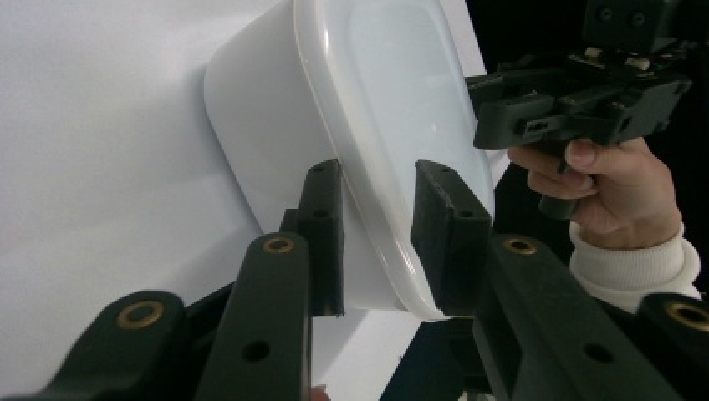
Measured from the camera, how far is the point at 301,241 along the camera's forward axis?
69 mm

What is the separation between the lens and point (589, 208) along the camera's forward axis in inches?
10.61

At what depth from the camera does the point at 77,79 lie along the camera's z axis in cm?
10.3

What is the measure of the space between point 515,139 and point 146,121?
15.5 centimetres

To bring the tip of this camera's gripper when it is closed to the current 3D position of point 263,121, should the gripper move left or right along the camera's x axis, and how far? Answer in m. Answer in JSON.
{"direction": "left", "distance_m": 0.039}

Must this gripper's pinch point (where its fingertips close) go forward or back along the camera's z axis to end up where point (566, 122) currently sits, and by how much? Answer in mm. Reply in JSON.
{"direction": "forward", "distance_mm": 64}

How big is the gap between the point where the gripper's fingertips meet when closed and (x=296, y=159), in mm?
32

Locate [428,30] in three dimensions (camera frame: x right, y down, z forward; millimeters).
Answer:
(31, -71, 152)

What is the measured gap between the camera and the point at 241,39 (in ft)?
0.382

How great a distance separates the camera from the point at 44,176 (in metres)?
0.093

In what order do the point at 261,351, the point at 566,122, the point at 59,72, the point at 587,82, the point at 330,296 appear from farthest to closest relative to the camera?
the point at 587,82 > the point at 566,122 > the point at 59,72 > the point at 330,296 > the point at 261,351

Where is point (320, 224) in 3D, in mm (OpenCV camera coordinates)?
(-7, 5, 73)

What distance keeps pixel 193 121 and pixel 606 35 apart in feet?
0.783

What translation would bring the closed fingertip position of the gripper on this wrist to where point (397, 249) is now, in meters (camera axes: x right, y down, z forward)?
(0.002, 0.012, -0.007)

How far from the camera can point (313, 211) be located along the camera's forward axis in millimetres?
76

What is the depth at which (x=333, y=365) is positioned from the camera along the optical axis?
0.547 feet

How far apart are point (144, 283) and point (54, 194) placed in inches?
1.32

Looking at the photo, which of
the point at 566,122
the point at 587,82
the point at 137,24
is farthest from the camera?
the point at 587,82

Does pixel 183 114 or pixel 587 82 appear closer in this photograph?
pixel 183 114

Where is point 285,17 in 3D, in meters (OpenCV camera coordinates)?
(-0.019, -0.051, 0.101)

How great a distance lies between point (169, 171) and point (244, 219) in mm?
33

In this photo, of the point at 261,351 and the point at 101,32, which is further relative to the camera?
the point at 101,32

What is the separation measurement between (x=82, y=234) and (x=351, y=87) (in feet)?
0.275

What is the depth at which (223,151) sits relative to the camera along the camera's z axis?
5.45 inches

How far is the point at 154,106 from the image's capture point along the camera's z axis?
12.0 centimetres

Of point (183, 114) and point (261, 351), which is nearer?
point (261, 351)
